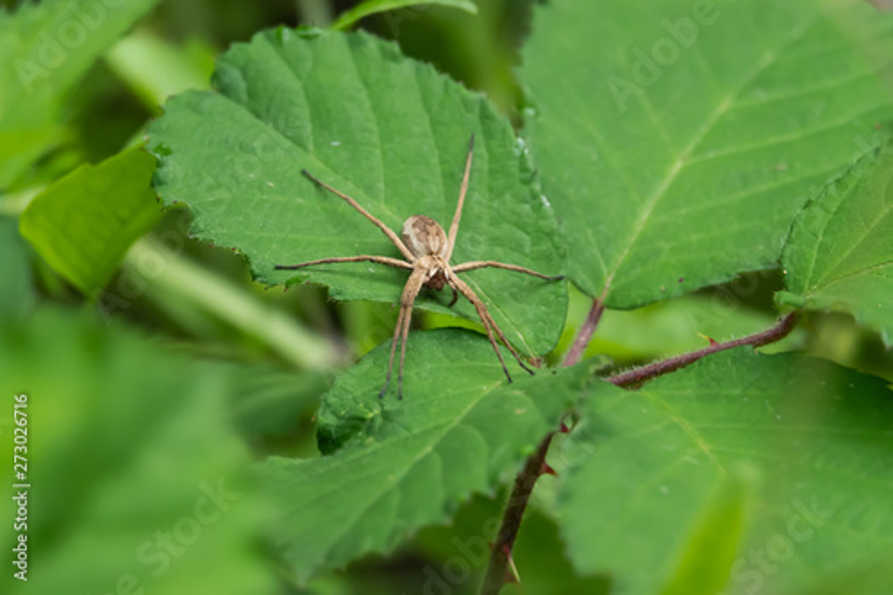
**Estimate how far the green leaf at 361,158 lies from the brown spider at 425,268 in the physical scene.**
20 mm

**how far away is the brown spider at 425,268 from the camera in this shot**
205 mm

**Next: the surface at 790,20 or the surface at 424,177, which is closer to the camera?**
the surface at 424,177

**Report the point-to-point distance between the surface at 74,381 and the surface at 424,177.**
87 mm

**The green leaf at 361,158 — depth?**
207 mm

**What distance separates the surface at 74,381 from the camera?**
131 mm

